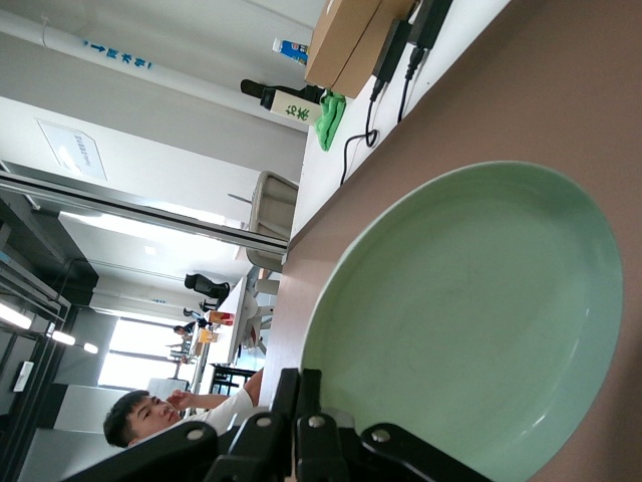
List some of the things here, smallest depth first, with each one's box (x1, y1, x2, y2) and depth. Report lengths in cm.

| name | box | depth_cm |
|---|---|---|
| light green plate | [302, 162, 623, 482] | 18.5 |
| black power adapter | [370, 19, 411, 101] | 75.2 |
| cardboard box | [305, 0, 414, 98] | 82.4 |
| green cloth | [314, 91, 346, 152] | 107.9 |
| beige chair | [246, 172, 298, 272] | 156.5 |

